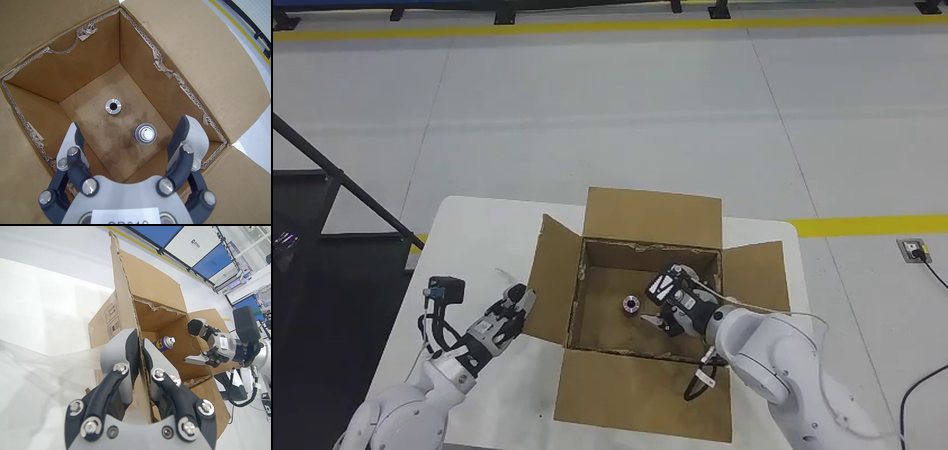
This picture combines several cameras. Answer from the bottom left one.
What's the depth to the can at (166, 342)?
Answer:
0.413 m
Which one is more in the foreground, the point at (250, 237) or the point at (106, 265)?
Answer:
The point at (106, 265)
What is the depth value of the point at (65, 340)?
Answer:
0.335 m
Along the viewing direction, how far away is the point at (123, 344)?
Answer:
0.102 m
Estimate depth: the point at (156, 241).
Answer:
2.576 m
